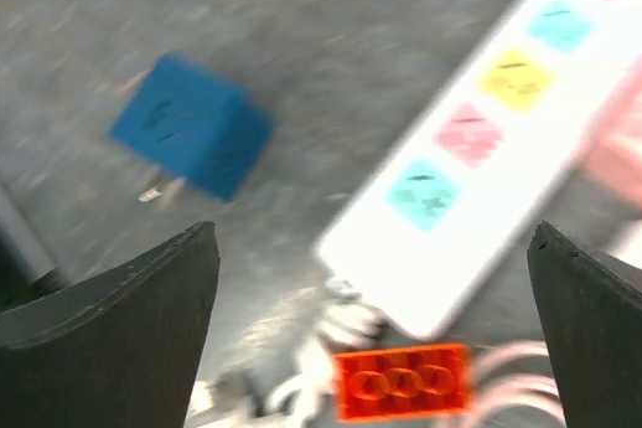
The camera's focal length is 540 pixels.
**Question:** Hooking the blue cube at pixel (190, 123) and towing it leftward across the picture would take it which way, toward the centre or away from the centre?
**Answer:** away from the centre

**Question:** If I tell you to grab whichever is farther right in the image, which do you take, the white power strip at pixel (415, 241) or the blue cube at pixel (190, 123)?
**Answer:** the white power strip

